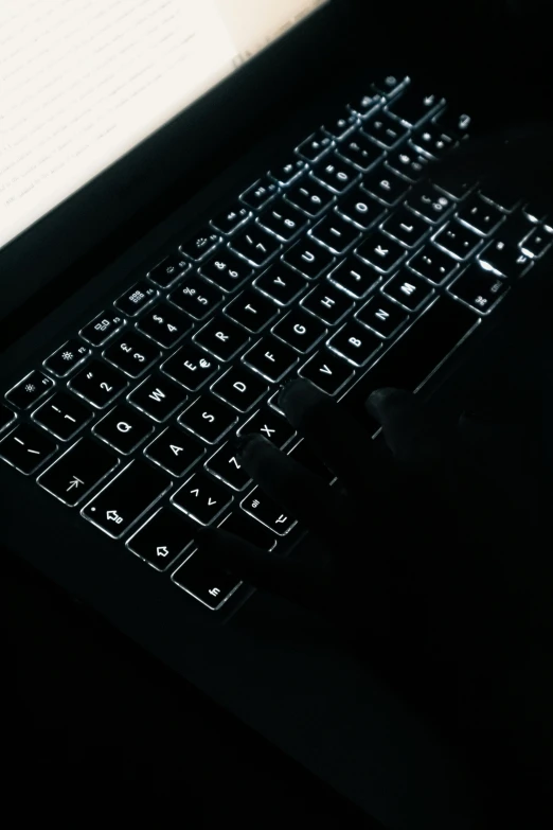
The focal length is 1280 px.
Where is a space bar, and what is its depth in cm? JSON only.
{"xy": [416, 351], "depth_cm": 56.4}
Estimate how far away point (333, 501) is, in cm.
50.6
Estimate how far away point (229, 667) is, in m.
0.488
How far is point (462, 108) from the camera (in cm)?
63.7
